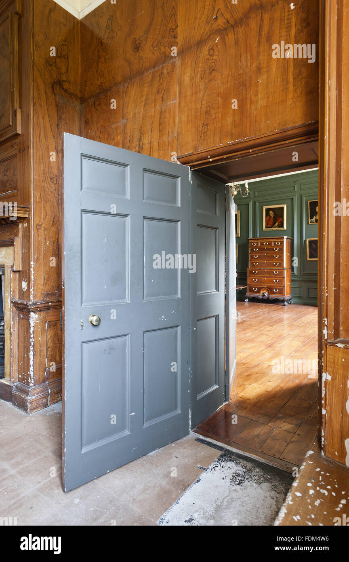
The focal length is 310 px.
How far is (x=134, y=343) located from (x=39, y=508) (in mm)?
1049

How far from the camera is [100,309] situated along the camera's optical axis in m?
1.96

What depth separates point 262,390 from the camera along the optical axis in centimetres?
338

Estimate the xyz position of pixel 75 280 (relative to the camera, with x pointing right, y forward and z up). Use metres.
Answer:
(-0.59, 1.86, 0.00)

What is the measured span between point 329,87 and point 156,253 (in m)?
1.39

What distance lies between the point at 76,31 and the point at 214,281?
3.05 metres

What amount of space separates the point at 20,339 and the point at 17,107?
2.30 m

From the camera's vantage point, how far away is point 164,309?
2326 mm

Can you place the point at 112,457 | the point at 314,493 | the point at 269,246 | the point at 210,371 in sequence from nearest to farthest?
the point at 314,493 < the point at 112,457 < the point at 210,371 < the point at 269,246

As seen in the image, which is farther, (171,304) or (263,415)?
(263,415)

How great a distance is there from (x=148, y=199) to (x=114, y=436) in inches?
64.4

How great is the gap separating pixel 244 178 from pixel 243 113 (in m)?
0.76

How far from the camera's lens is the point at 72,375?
6.11 feet

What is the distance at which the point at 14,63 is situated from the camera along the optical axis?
3100 mm

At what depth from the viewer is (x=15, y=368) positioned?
3123 millimetres

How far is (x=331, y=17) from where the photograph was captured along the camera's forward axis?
1422mm

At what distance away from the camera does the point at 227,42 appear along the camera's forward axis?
224 cm

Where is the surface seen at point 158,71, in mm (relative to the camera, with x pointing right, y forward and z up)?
(-130, 2598, 1748)

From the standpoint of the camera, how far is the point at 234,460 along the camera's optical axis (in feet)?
7.24

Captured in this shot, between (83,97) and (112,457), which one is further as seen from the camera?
(83,97)

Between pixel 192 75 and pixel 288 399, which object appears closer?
pixel 192 75

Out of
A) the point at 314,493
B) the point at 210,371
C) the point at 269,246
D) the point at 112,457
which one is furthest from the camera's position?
the point at 269,246

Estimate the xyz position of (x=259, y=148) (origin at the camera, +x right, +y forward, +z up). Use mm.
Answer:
(581, 2137, 911)
